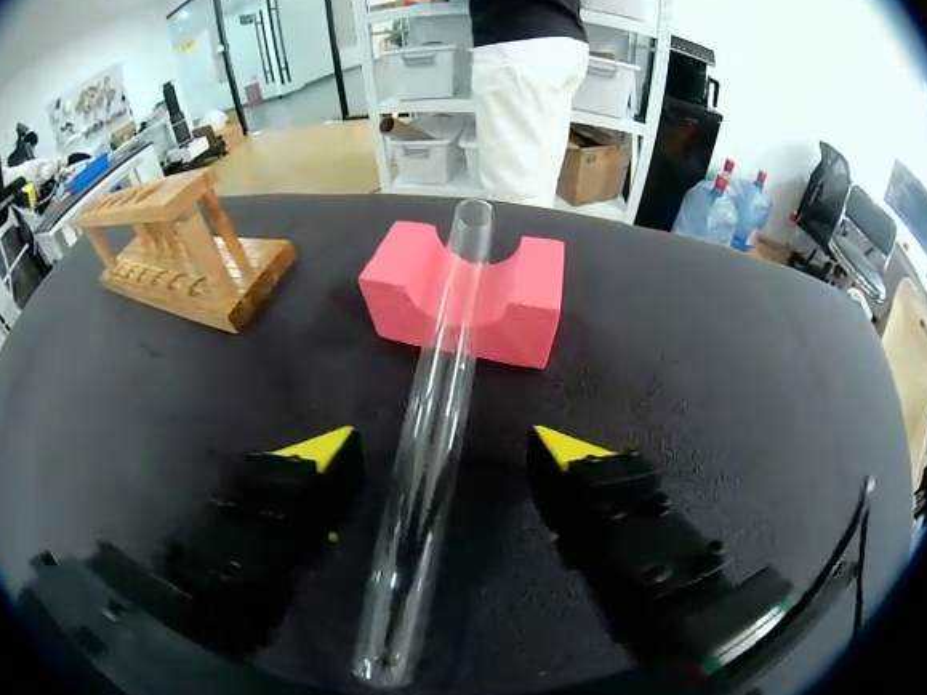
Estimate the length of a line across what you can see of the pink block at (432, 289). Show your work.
Actual size ≈ 7.9 cm
Endpoints: (358, 280), (560, 306)
Apparent size = √((560 − 358)² + (306 − 280)²) = 204 px
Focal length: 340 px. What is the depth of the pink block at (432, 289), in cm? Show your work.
Depth = focal length × actual size / apparent size = 340 × 7.9 / 204 = 13.2 cm
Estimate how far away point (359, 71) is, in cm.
265.9
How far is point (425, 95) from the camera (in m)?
1.155
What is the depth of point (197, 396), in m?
0.133
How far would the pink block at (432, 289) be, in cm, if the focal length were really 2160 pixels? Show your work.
Depth = focal length × actual size / apparent size = 2160 × 7.9 / 204 = 83.6 cm
